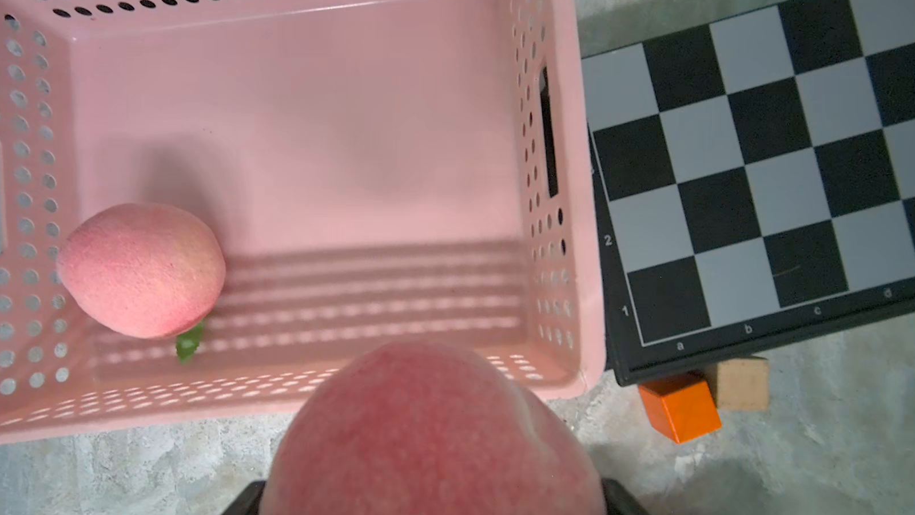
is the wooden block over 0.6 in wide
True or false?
True
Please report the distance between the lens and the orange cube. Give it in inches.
9.2 in
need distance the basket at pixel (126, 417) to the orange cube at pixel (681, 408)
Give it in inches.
12.0 in
